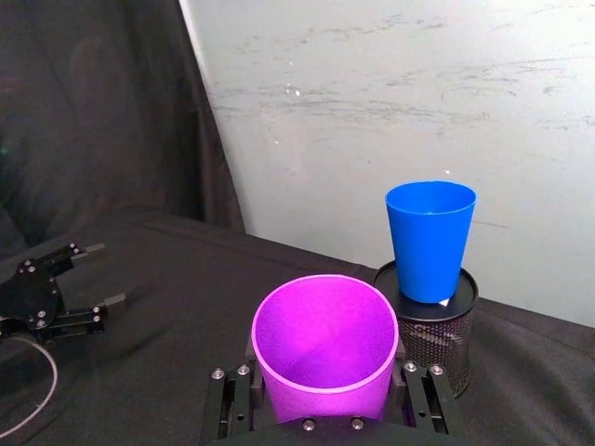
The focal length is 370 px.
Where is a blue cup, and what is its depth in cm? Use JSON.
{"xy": [437, 232], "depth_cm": 24.4}
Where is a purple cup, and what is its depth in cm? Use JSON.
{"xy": [325, 330], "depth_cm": 16.9}
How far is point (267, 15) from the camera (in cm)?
73.2
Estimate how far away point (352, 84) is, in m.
0.68
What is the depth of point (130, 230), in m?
0.71
